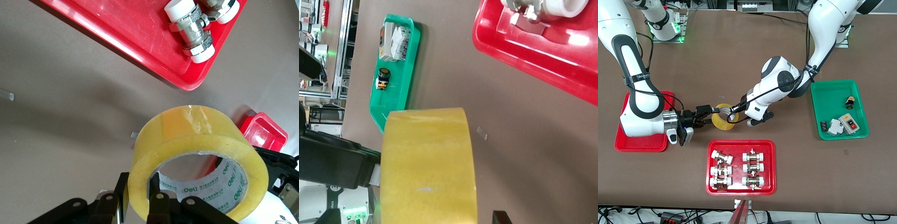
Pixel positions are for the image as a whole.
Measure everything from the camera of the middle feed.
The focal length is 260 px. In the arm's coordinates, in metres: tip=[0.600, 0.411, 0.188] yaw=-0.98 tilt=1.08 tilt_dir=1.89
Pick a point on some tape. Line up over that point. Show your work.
Tape: at (427, 187)
Going straight down, the gripper lands at: (591, 190)
Offset right in the image ≈ 0.017 m, after correcting for the viewing angle (in raw pixels, the point is left of the landing spot)
Offset up in the image ≈ 0.020 m
Image right, in the arm's axes = (cos(yaw), sin(yaw)) = (cos(-0.98), sin(-0.98)) = (0.557, -0.830)
Image up, in the arm's axes = (-sin(yaw), cos(yaw)) = (0.830, 0.557)
Move = offset right × image right + offset up × image up = 0.017 × (0.557, -0.830) + 0.020 × (0.830, 0.557) = (0.026, -0.003) m
Target = tip + move = (0.600, 0.411) + (0.026, -0.003) = (0.626, 0.408) m
Distance to move = √(0.026² + (-0.003)²) = 0.026 m
Already lined up (within 0.02 m)? 0.026 ≥ 0.02, so no
